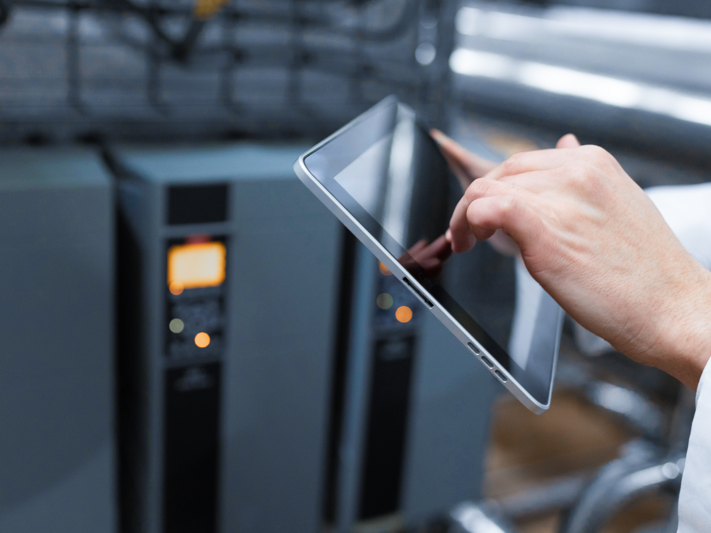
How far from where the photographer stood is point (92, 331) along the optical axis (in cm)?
102

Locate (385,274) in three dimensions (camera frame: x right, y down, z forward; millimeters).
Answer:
(52, 15, 1257)

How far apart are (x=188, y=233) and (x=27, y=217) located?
0.69 feet

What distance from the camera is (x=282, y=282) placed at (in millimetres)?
1147

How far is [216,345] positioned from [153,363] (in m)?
0.10

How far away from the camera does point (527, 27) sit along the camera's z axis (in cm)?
201

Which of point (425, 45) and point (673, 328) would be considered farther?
point (425, 45)

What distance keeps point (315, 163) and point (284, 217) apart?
1.85 feet

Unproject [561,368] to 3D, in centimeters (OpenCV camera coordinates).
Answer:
(65, 32, 234)

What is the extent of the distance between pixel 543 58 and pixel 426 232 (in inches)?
57.9

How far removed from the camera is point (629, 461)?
1.34 m

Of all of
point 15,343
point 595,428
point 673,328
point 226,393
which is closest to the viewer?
point 673,328

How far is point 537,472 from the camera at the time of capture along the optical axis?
2.08 meters

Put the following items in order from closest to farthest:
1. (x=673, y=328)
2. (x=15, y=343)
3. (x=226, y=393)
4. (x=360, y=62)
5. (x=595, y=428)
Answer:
(x=673, y=328) < (x=15, y=343) < (x=226, y=393) < (x=360, y=62) < (x=595, y=428)

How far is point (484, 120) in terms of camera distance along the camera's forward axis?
2101 millimetres

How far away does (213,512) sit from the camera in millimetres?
1188

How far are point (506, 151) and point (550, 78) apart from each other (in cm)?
24

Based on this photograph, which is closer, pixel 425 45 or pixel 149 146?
pixel 149 146

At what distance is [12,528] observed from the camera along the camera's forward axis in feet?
3.36

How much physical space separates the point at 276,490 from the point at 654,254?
2.97 ft

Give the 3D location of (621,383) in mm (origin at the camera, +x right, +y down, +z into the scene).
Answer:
(793, 350, 2208)

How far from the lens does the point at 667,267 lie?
0.50m
